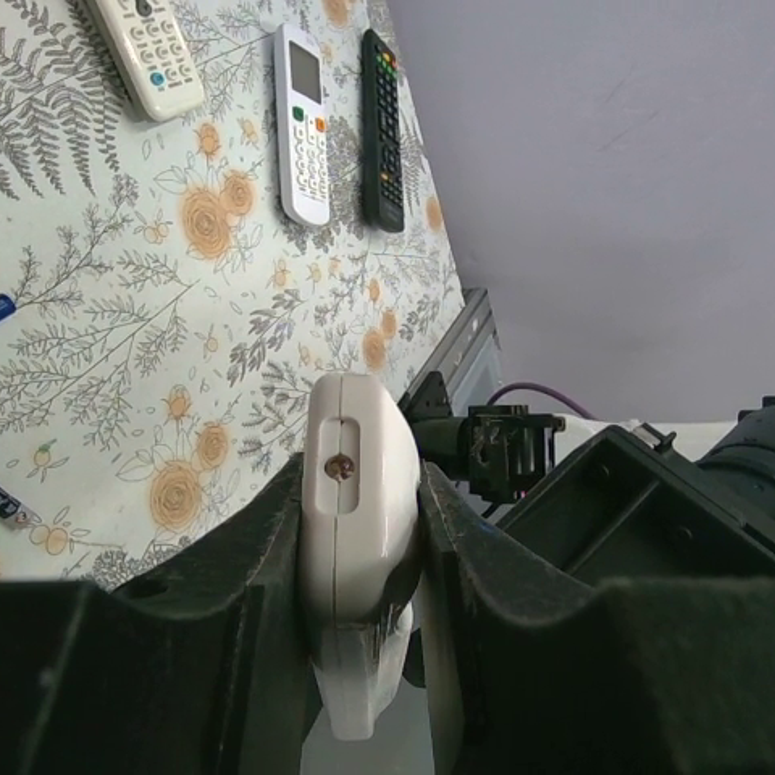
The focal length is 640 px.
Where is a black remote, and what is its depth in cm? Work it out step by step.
Pixel: (383, 176)
Edges: (380, 37), (383, 229)
Size in the image = √((383 − 380)² + (229 − 37)²) = 192 px
Physical size ≈ 18.4 cm
Distance = focal length × physical size ÷ size in the image = 640 × 18.4 ÷ 192 = 61.3 cm
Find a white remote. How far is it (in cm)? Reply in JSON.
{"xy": [297, 52], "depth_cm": 46.3}
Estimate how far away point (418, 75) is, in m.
0.704
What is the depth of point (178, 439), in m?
0.378
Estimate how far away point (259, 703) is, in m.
0.069
